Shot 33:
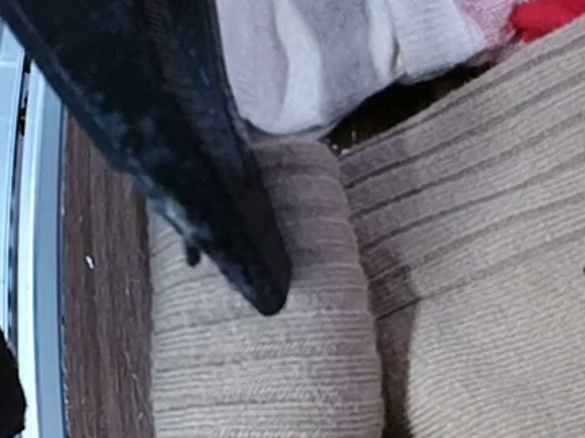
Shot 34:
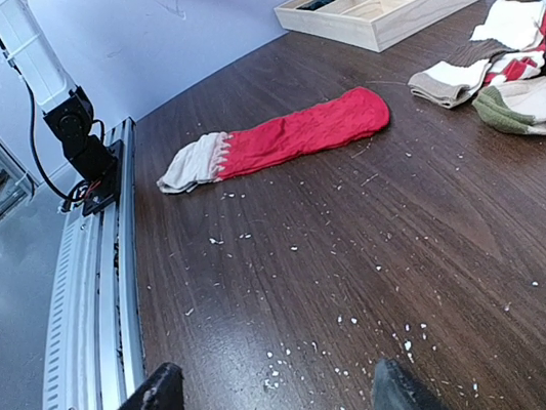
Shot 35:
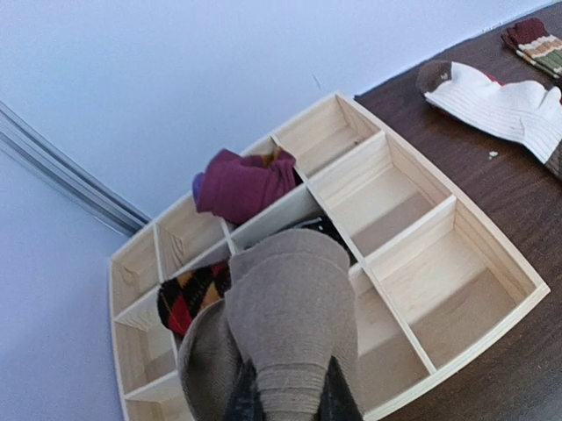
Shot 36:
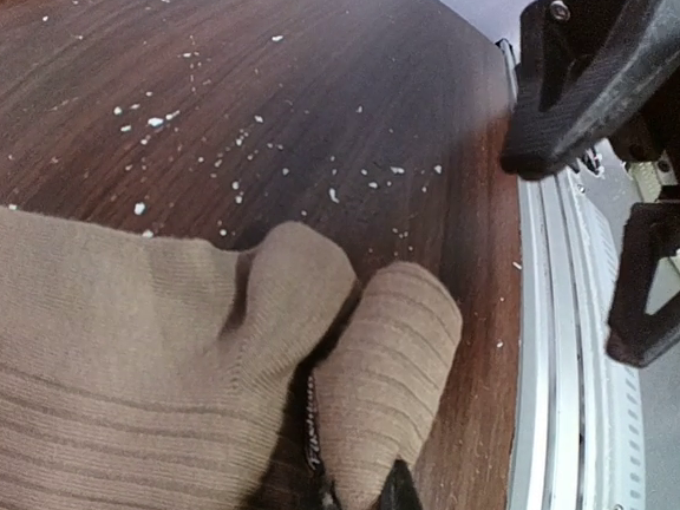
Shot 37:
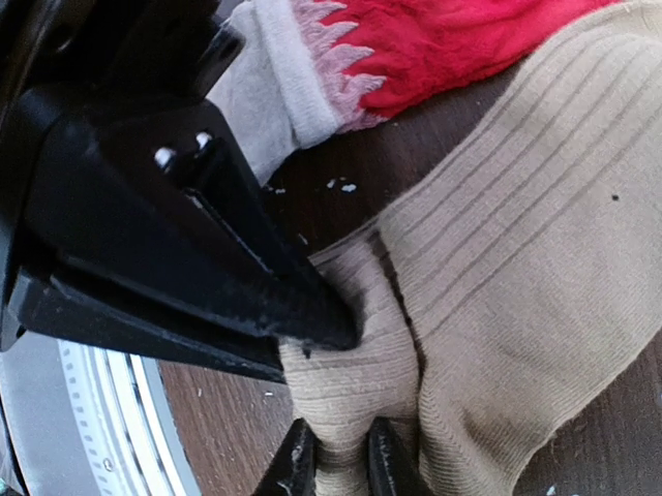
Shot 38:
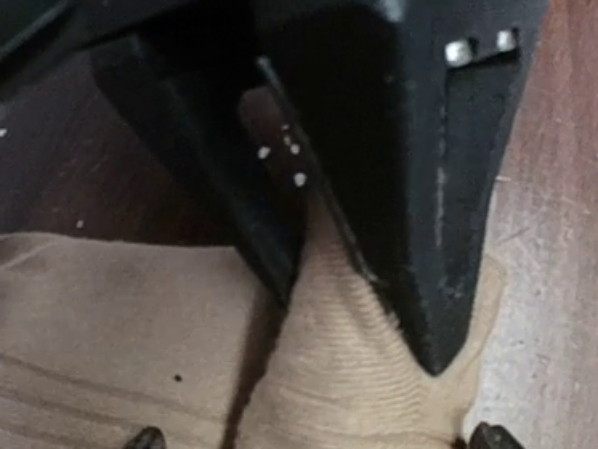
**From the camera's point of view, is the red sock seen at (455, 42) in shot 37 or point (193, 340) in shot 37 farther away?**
The red sock seen at (455, 42) in shot 37

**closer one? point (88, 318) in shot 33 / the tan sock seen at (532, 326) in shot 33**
The tan sock seen at (532, 326) in shot 33

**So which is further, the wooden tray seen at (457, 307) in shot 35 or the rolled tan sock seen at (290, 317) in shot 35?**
The wooden tray

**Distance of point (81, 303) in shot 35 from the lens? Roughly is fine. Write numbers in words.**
Twenty-four centimetres

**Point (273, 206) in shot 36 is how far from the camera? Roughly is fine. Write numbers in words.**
Fourteen centimetres

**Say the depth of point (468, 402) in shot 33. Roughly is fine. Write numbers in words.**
Seven centimetres

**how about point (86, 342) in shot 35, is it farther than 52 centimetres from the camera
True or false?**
False

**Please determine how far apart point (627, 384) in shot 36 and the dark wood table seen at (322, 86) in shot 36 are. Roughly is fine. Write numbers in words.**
Twenty-six centimetres

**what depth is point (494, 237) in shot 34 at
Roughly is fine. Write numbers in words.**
Twenty-one centimetres

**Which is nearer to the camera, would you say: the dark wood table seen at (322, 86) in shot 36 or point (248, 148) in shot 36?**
Point (248, 148) in shot 36

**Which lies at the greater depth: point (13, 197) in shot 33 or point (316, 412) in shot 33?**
Point (13, 197) in shot 33

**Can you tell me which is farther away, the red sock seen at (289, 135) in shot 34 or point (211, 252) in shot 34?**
The red sock seen at (289, 135) in shot 34

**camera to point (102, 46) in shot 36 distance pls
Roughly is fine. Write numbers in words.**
Fourteen centimetres

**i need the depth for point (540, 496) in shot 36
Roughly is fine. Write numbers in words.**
Thirteen centimetres

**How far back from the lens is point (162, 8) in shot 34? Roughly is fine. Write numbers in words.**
Sixty centimetres

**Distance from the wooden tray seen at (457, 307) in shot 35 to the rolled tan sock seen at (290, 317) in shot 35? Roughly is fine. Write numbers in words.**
Seventeen centimetres

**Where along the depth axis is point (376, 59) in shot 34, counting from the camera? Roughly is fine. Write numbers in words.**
Forty-three centimetres

